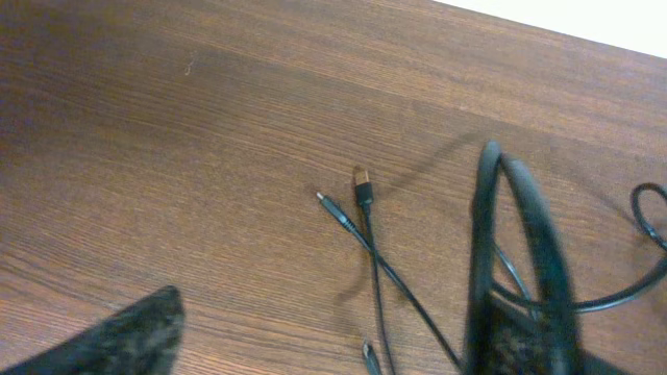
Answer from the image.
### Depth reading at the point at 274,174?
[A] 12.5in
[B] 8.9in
[A] 12.5in

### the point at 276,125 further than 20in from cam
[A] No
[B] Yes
[A] No

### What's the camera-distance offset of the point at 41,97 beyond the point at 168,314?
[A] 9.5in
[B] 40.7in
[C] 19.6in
[A] 9.5in

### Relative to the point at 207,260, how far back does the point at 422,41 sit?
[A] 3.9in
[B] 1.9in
[A] 3.9in

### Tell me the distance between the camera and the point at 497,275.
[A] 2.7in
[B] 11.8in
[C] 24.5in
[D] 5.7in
[B] 11.8in

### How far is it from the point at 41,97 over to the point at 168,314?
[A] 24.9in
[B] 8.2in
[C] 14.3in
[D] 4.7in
[C] 14.3in

